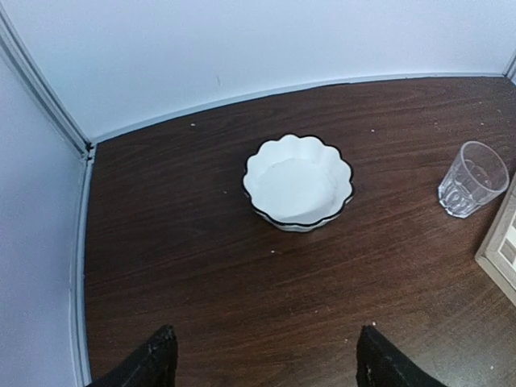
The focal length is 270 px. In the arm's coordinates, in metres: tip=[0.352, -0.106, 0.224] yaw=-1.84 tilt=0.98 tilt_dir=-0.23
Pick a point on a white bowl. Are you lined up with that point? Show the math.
White bowl: at (298, 185)
Spot straight below the gripper: (278, 349)
Gap right in the picture ≈ 0.031 m
Gap up in the picture ≈ 0.209 m
Picture right, in the arm's axes = (cos(yaw), sin(yaw)) = (cos(-1.84), sin(-1.84)) = (-0.266, -0.964)
Picture up, in the arm's axes = (-sin(yaw), cos(yaw)) = (0.964, -0.266)
Move = gap right * picture right + gap up * picture up = 0.031 * (-0.266, -0.964) + 0.209 * (0.964, -0.266) = (0.193, -0.085) m
New position = tip + move = (0.352, -0.106) + (0.193, -0.085) = (0.545, -0.191) m
Length of the move = sqrt(0.193^2 + (-0.085)^2) = 0.211 m
Lined up (within 0.02 m)? 0.211 >= 0.02, so no
